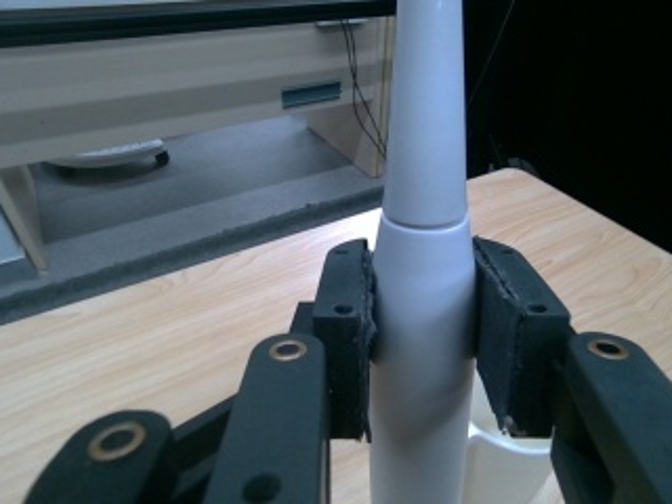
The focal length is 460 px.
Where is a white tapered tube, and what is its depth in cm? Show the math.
Location: (423, 263)
Opposite edges: (377, 250), (471, 253)
Size in pixels = sqrt((471 - 377)**2 + (253 - 250)**2) = 94 px
Actual size ~ 1.9 cm
Depth = focal length * actual size / size in pixels = 460 * 1.9 / 94 = 9.3 cm
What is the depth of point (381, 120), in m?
1.653
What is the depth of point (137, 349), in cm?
37.9
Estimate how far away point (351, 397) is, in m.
0.077
